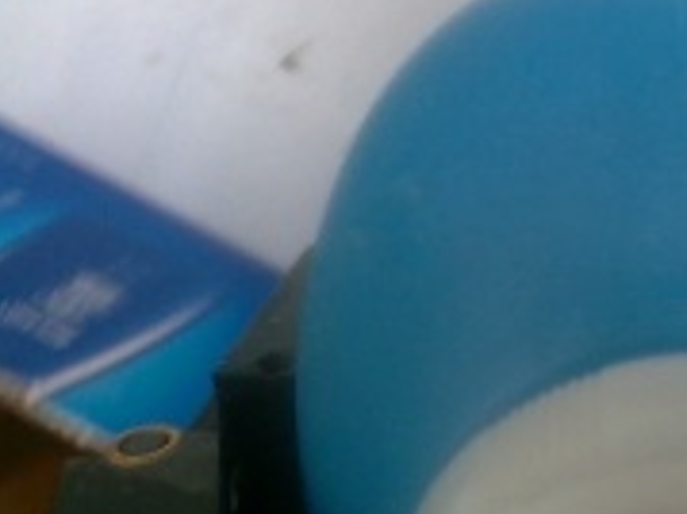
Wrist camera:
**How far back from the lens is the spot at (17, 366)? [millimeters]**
250

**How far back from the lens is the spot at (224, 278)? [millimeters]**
361

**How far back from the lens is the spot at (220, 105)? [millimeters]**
375

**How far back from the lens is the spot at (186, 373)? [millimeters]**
283

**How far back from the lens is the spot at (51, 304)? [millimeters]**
284

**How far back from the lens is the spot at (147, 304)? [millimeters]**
312

